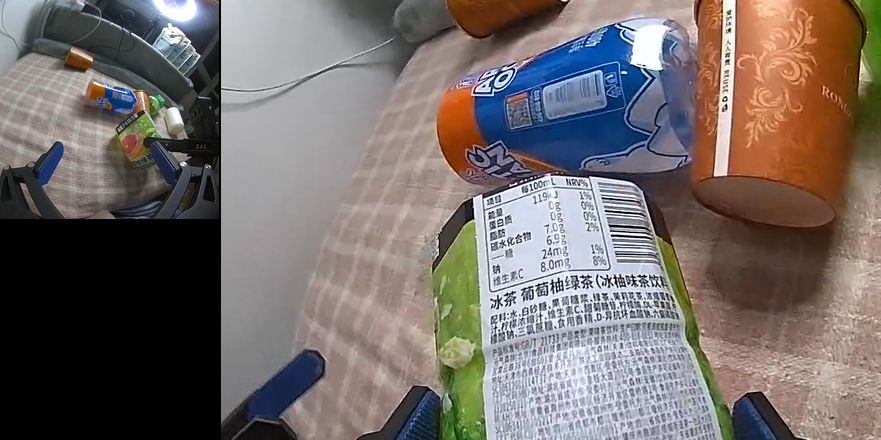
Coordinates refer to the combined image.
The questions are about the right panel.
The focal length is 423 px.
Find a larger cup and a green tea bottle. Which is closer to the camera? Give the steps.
Larger cup: at (776, 97), depth: about 10.4 cm
Green tea bottle: at (581, 391), depth: about 8.4 cm
Comparison: 8.4 < 10.4
Answer: green tea bottle
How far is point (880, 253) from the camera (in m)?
0.123
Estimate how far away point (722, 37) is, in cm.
11.6
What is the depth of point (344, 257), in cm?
32.4
